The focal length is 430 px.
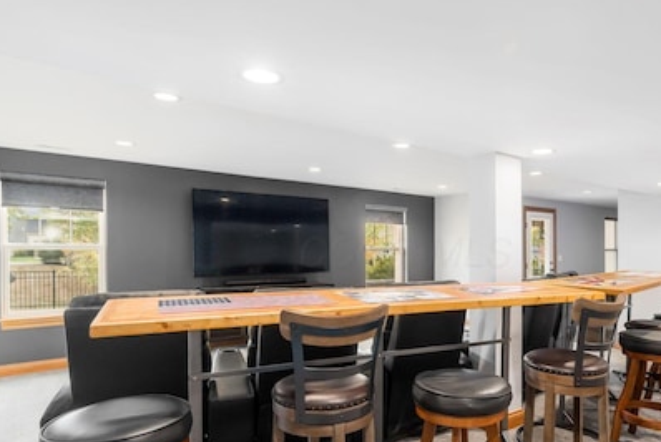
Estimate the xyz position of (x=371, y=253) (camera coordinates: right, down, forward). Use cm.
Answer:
(76, 58, 751)

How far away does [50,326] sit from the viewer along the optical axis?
16.6 feet

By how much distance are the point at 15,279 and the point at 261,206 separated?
273 cm

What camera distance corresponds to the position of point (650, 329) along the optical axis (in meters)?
2.69

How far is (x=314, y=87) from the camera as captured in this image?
7.24ft

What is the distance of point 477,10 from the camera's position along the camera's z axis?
1381 mm

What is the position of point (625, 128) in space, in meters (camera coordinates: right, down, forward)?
(1.85, -0.58, 2.48)

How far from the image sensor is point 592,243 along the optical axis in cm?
835

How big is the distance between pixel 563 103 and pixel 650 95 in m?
0.40

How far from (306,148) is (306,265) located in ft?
8.26

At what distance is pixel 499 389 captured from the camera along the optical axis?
1538mm

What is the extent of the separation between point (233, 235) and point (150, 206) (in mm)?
1013

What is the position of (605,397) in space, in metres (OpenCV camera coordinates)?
(1.27, 0.81, 1.75)

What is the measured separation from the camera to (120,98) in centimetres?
314

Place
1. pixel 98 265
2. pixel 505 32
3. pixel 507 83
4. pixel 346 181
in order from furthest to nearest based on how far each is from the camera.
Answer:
pixel 346 181
pixel 98 265
pixel 507 83
pixel 505 32

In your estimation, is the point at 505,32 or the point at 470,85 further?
the point at 470,85

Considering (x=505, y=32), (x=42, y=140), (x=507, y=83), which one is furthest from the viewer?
(x=42, y=140)

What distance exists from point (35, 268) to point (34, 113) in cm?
231

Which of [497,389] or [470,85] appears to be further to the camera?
[470,85]

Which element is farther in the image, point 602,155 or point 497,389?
point 602,155

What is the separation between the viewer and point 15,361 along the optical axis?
195 inches

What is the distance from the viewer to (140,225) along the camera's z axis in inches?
224

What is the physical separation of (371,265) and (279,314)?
607 cm
